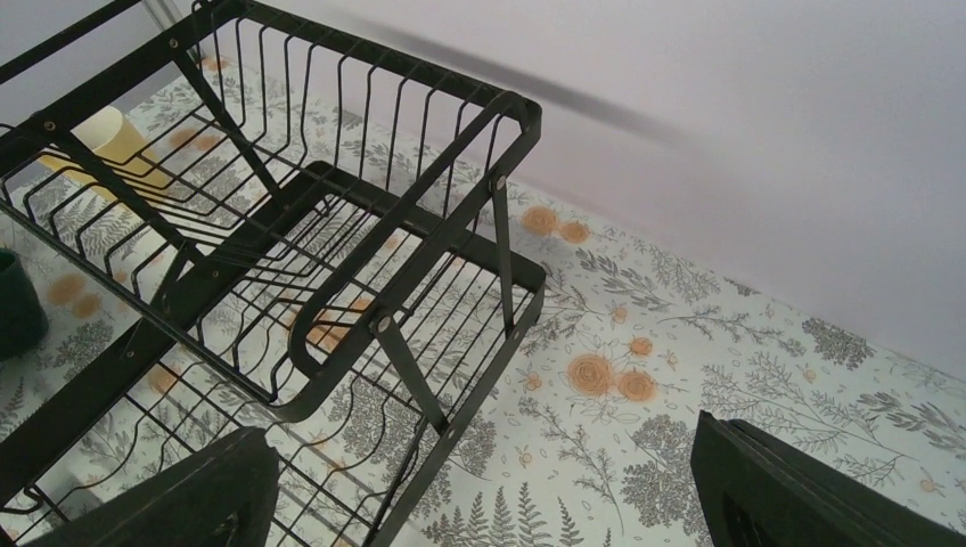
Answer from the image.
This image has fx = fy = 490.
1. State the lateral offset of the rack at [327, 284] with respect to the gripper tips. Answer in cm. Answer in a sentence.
The horizontal offset in the image from the tool tip to the rack at [327, 284] is 6.5 cm left.
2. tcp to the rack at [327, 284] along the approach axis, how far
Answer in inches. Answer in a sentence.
The rack at [327, 284] lies ahead of the gripper tips, along the gripper axis, by 3.7 in.
